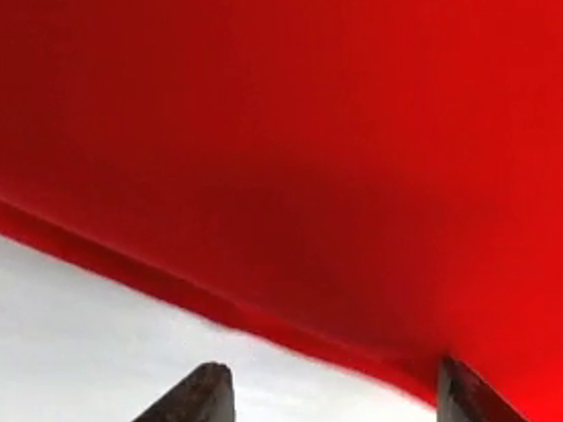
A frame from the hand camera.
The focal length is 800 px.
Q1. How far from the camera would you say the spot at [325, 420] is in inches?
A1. The spot at [325, 420] sits 6.7 in from the camera.

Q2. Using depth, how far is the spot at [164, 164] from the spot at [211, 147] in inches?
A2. The straight-line distance between the spot at [164, 164] and the spot at [211, 147] is 0.4 in.

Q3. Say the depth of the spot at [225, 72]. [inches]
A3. The spot at [225, 72] appears at a camera distance of 5.8 in.

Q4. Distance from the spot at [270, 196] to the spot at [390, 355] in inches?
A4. Between the spot at [390, 355] and the spot at [270, 196], the distance is 1.7 in.

